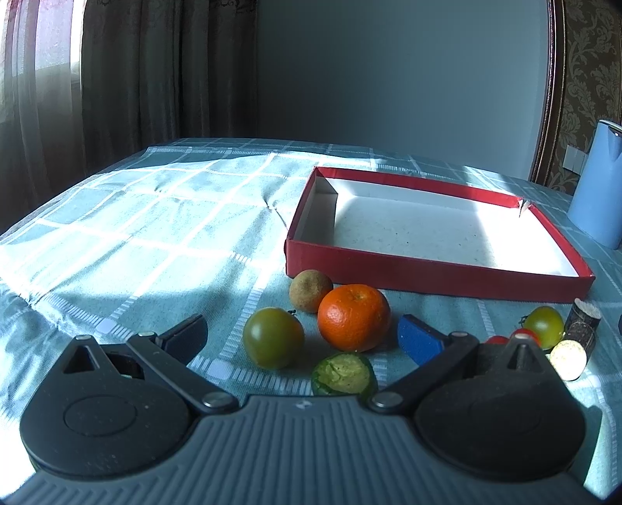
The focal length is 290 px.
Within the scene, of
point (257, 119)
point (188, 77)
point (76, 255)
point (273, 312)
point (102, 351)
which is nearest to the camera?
point (102, 351)

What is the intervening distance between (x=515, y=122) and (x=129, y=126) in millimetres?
1372

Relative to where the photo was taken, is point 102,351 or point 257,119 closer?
point 102,351

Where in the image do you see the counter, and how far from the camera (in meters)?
(156,241), 0.256 meters

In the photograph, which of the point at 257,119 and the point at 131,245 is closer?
the point at 131,245

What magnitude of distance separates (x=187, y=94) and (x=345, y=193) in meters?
0.83

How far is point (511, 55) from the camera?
702mm

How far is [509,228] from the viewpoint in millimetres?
314

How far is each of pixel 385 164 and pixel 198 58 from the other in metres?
0.79

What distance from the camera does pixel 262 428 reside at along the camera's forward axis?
5.1 centimetres

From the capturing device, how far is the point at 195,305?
7.41 inches

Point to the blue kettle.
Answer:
[599, 187]

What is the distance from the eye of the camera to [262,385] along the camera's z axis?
142mm

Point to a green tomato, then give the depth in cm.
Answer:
(273, 337), 14.3 cm

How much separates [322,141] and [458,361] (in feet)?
4.11

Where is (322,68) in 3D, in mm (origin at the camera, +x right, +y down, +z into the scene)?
(77, -757, 1058)

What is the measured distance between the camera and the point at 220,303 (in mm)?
194

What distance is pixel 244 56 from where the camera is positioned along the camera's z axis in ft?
3.58

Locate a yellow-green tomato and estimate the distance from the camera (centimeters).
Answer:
[546, 326], 14.7 centimeters

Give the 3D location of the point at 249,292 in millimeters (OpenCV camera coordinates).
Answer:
(-40, 33, 207)

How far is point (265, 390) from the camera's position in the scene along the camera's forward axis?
0.14m

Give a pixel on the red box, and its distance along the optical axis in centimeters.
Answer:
(428, 268), 19.6 centimeters

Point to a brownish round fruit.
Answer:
(311, 286)
